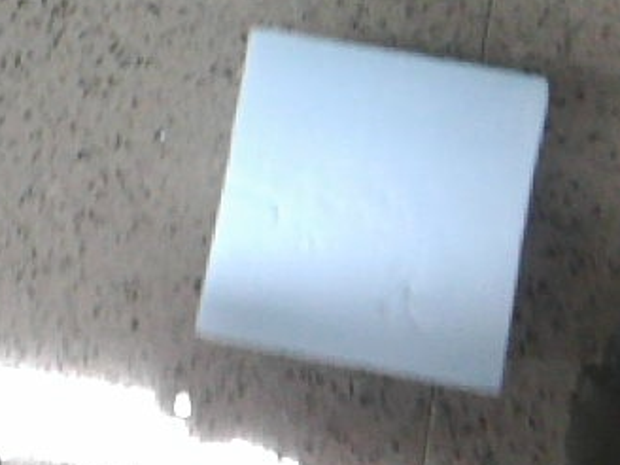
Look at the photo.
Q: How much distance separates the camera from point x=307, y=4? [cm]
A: About 24.2 centimeters
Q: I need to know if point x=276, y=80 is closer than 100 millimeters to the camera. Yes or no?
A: No
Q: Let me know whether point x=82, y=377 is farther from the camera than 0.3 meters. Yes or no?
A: No
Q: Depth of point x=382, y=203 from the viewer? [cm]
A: About 18.1 centimeters
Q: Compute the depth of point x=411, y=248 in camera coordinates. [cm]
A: About 18.1 centimeters
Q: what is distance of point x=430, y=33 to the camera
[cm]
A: About 24.1 centimeters
